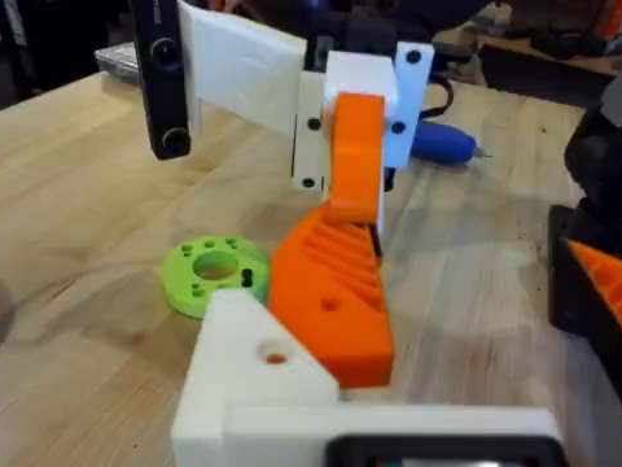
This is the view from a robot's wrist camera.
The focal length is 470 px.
Looking through the camera, the spot at (452, 232) is about 49.1 centimetres away.
The nearer to the camera, of the spot at (1, 75) and the spot at (570, 417), is the spot at (570, 417).
Looking through the camera, the spot at (182, 300) is about 36.7 centimetres away.
The estimated depth of the spot at (367, 359) from the camera is 12.3 centimetres.
